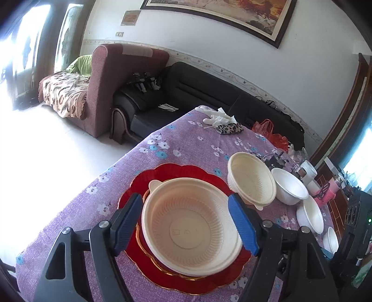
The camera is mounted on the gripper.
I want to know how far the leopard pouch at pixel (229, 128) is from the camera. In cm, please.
54.1 cm.
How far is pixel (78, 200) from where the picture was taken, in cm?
16.7 cm.
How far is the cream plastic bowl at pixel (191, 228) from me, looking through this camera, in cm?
20.8 cm.
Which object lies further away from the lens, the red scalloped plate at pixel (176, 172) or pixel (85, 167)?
Pixel (85, 167).
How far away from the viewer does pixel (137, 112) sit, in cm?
113.3 cm.
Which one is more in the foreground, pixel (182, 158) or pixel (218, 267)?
Pixel (218, 267).
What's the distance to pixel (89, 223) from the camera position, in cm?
14.7 cm.
